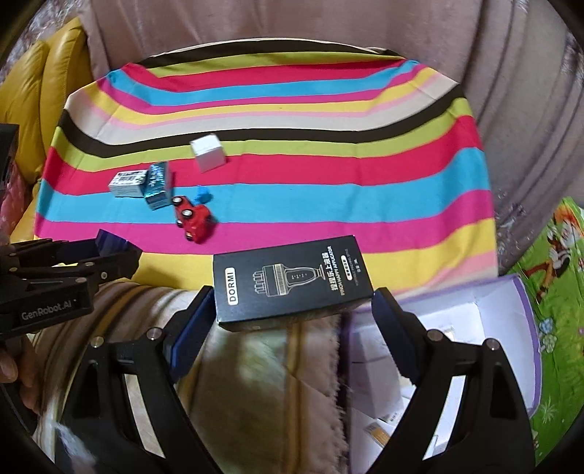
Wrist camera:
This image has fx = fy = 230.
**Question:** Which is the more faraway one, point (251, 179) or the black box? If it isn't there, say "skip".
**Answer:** Checking point (251, 179) against the black box, the farther from the camera turns out to be point (251, 179).

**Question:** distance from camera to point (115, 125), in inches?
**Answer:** The camera depth at point (115, 125) is 14.8in.

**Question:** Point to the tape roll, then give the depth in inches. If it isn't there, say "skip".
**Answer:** skip

